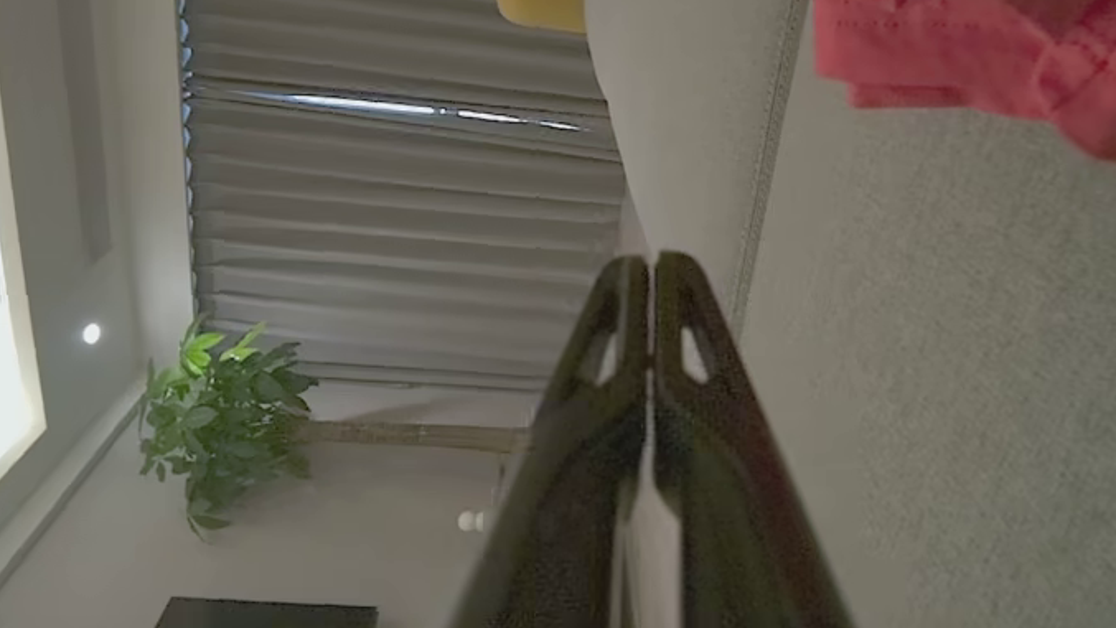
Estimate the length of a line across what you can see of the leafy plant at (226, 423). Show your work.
Physical size ≈ 72.2 cm
Endpoints: (219, 528), (232, 345)
Apparent size = √((232 - 219)² + (528 - 345)²) = 183 px
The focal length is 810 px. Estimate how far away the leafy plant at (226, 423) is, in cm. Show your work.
Distance = focal length × physical size / apparent size = 810 × 72.2 / 183 = 319.6 cm
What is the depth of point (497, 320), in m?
4.099
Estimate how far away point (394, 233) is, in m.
3.896
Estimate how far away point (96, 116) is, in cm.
344.1
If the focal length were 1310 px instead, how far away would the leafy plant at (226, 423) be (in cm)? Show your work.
Distance = focal length × physical size / apparent size = 1310 × 72.2 / 183 = 516.8 cm
